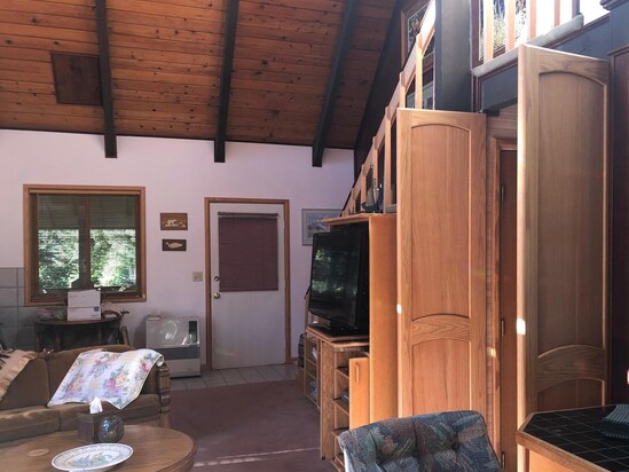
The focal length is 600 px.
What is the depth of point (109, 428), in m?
2.95
